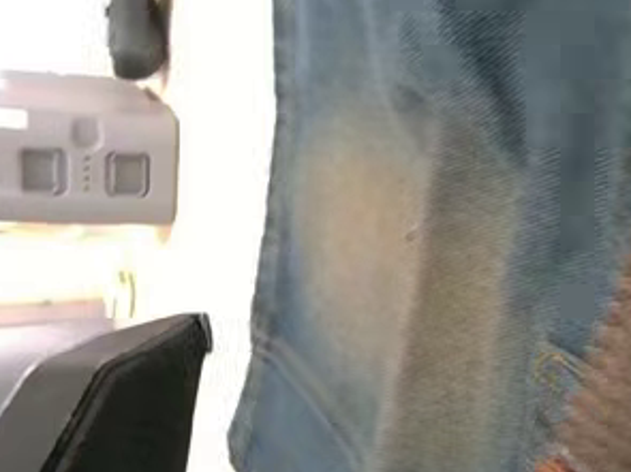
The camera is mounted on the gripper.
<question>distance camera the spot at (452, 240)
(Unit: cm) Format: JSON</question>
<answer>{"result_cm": 18.7}</answer>
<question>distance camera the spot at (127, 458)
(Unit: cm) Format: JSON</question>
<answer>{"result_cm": 7.6}</answer>
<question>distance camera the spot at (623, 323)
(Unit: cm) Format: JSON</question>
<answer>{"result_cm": 11.1}</answer>
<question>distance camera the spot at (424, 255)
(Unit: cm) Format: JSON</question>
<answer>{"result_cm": 20.1}</answer>
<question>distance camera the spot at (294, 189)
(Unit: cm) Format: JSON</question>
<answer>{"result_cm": 32.3}</answer>
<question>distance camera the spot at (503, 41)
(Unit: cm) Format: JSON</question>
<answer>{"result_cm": 15.7}</answer>
